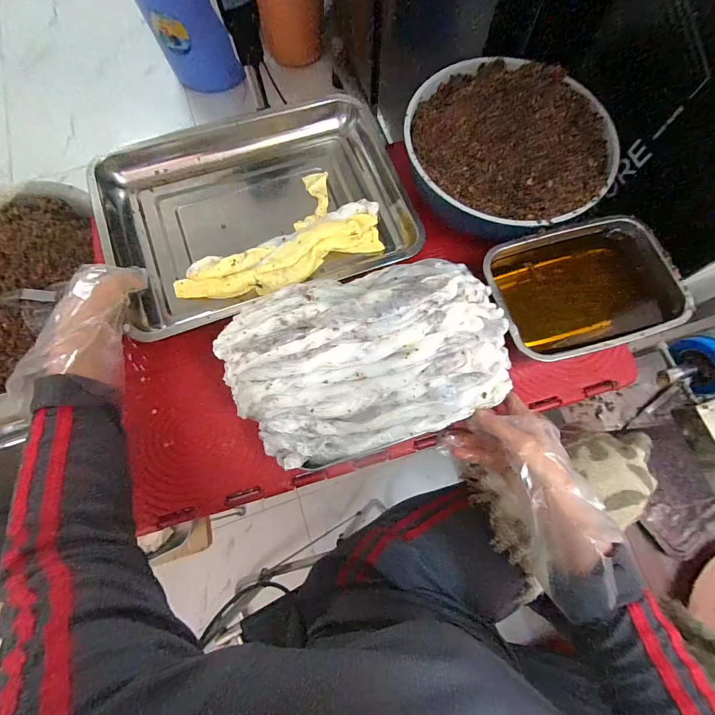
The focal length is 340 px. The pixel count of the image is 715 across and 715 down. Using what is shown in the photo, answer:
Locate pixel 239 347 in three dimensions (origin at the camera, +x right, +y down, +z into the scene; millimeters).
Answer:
(-110, -9, 325)

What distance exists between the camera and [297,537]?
0.815 metres

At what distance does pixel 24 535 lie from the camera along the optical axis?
0.860 feet

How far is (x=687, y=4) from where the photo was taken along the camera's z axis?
335 millimetres

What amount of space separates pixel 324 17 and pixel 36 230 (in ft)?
3.551

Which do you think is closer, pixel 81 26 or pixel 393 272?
pixel 393 272

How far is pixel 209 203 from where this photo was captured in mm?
491

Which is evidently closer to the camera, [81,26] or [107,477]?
[107,477]

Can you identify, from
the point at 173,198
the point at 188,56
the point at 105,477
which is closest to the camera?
the point at 105,477

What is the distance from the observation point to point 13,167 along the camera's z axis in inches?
43.70

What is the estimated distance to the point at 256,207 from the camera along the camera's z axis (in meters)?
0.505

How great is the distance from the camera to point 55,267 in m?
0.550

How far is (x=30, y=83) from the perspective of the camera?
3.836 feet

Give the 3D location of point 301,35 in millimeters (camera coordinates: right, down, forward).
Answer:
(-169, -982, 1060)

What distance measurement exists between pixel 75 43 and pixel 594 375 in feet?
6.082

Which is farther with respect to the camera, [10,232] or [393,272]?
[10,232]

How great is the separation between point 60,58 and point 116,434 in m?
1.588

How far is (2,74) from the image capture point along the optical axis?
45.68 inches

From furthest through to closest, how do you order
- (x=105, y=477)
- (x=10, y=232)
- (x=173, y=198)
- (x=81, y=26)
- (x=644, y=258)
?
(x=81, y=26), (x=10, y=232), (x=173, y=198), (x=644, y=258), (x=105, y=477)

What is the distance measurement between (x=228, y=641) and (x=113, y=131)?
145.1cm

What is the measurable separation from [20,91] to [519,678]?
6.123ft

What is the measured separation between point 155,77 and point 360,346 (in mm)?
1461

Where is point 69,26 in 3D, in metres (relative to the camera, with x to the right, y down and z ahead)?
(-0.991, -1.141, 1.214)
